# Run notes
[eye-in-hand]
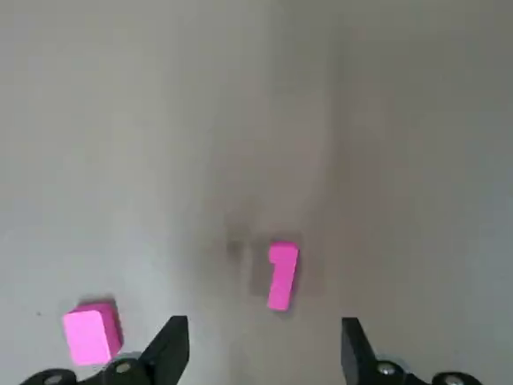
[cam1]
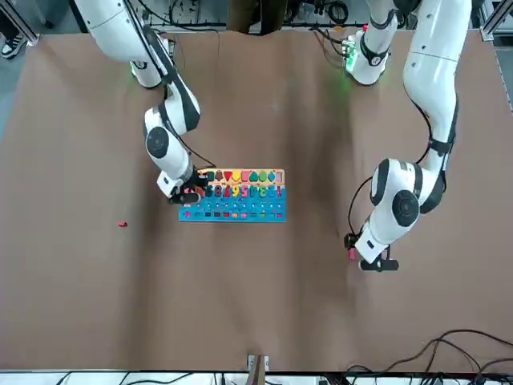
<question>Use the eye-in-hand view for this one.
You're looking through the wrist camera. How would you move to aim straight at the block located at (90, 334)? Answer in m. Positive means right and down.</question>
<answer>-0.105, 0.022</answer>
